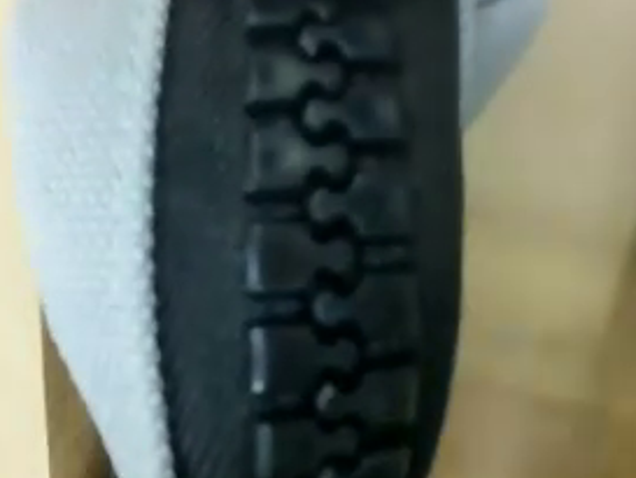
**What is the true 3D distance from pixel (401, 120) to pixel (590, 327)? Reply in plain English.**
22.2 cm or so.

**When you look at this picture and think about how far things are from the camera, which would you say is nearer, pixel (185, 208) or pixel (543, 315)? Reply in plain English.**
Pixel (185, 208) is closest.

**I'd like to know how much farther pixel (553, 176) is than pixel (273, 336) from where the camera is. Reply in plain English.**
Pixel (553, 176) is 18.5 cm farther back.

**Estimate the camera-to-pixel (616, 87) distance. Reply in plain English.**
Looks like 24.1 cm.

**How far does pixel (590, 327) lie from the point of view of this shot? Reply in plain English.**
27.4 cm from the camera.

